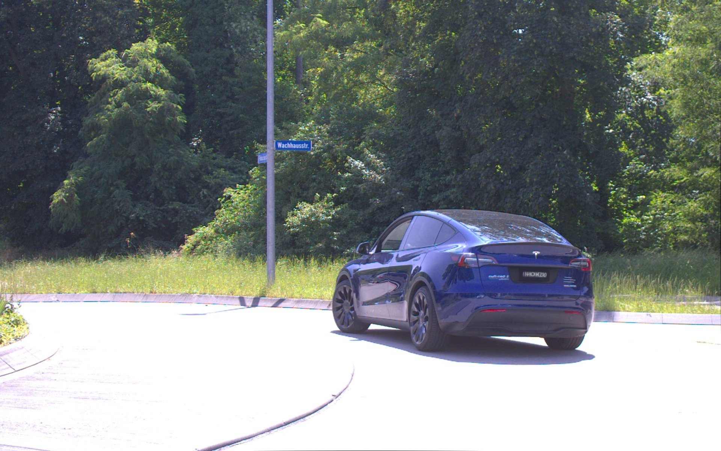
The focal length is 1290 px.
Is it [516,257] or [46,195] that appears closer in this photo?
[516,257]

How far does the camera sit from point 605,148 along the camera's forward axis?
34.1 meters

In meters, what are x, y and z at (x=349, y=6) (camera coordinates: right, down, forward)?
(-0.28, -6.91, 41.84)

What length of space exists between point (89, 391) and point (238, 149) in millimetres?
46070

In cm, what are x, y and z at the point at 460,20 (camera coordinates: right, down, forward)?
(278, -536, 3472)

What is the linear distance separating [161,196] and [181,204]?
140 cm

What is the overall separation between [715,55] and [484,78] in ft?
28.7

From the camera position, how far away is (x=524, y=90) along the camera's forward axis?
109ft

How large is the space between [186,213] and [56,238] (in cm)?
1138

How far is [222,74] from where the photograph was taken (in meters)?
55.3

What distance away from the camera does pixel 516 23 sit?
109 ft

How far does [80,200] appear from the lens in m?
46.1

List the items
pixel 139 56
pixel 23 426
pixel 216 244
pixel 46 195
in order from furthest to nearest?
pixel 46 195 > pixel 139 56 > pixel 216 244 > pixel 23 426

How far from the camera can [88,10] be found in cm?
5445

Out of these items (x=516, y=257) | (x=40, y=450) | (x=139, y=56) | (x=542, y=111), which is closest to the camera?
(x=40, y=450)

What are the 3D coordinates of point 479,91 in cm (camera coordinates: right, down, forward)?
(335, -352, 3535)

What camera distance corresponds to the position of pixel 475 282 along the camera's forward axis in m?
13.4

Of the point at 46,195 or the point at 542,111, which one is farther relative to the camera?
the point at 46,195

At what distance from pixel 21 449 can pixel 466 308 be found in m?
6.49

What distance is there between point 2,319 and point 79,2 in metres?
44.3

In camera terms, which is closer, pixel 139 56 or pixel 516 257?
pixel 516 257

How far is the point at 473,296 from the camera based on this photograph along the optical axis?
526 inches

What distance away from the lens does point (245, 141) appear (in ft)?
182
